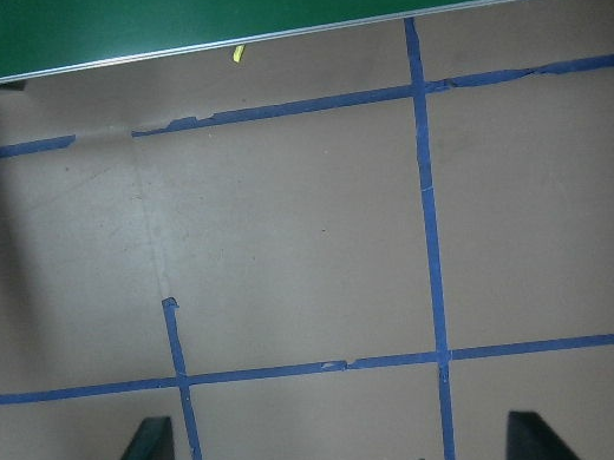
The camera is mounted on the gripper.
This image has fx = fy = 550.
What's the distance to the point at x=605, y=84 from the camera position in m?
0.452 metres.
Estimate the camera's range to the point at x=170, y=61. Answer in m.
0.468 metres.
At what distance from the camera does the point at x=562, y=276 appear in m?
0.485 metres.
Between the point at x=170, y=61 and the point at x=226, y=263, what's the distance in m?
0.184 metres.
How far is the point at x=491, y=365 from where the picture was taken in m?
0.505 metres.
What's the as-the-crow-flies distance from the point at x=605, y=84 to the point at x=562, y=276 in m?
0.166 metres.
